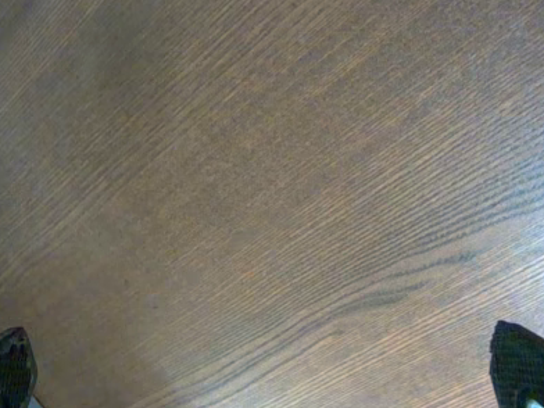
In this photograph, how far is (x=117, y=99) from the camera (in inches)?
12.08

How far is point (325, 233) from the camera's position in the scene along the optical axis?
0.970ft

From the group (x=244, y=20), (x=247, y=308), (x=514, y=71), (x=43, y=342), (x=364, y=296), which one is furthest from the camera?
(x=43, y=342)

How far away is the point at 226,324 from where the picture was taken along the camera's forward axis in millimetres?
326

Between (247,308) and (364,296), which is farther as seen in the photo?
(247,308)

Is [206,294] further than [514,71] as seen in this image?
Yes

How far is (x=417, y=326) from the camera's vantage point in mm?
295

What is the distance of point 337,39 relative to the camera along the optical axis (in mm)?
268

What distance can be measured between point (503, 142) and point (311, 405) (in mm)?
216

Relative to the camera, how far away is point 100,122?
12.34 inches

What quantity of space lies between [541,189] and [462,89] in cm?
7.3

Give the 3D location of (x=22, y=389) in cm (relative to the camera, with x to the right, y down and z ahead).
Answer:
(-5.2, 3.8, 9.2)

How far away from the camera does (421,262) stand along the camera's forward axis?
0.939ft

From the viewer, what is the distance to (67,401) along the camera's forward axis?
375 mm

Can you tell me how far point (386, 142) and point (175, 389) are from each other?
241 millimetres

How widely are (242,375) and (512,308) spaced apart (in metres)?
0.185

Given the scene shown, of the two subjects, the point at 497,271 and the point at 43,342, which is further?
the point at 43,342

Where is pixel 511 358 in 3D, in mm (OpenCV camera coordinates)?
(45, 29, 89)

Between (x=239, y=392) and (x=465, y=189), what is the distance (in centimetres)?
21.2

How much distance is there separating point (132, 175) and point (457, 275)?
225mm

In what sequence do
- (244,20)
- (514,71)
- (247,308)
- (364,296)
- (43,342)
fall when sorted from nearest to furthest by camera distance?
(514,71)
(244,20)
(364,296)
(247,308)
(43,342)

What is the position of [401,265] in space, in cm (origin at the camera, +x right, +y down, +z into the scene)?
(8.1, 3.9, 28.9)

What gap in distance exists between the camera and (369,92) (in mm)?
271
